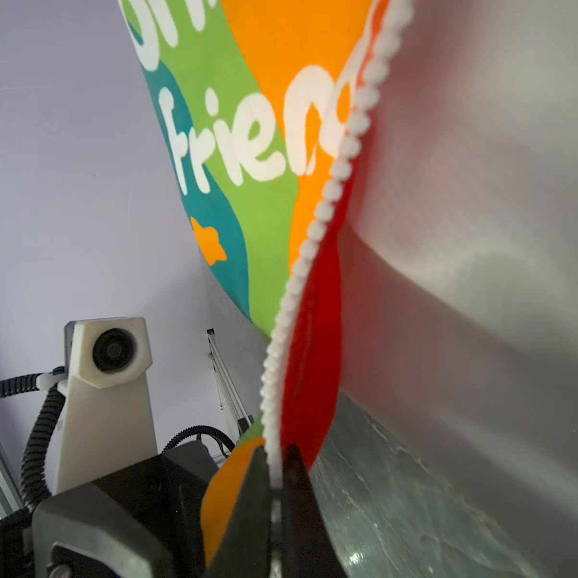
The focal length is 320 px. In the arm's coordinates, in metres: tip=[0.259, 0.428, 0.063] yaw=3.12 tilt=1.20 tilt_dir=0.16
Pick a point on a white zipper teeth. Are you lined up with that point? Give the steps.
White zipper teeth: at (270, 392)
Going straight down, the gripper lands at: (314, 443)
Gap right in the image ≈ -0.003 m
Gap up in the image ≈ 0.026 m
Image right, in the arm's axes = (cos(yaw), sin(yaw)) = (cos(3.12), sin(3.12)) = (-1.000, 0.022)
Image up, in the arm's axes = (-sin(yaw), cos(yaw)) = (-0.022, -1.000)
Move = gap right × image right + gap up × image up = -0.003 × (-1.000, 0.022) + 0.026 × (-0.022, -1.000) = (0.002, -0.026) m
New position = tip + move = (0.259, 0.428) + (0.002, -0.026) = (0.261, 0.402) m
Distance to move = √(0.002² + (-0.026)²) = 0.026 m
Lined up (within 0.02 m)? 0.026 ≥ 0.02, so no
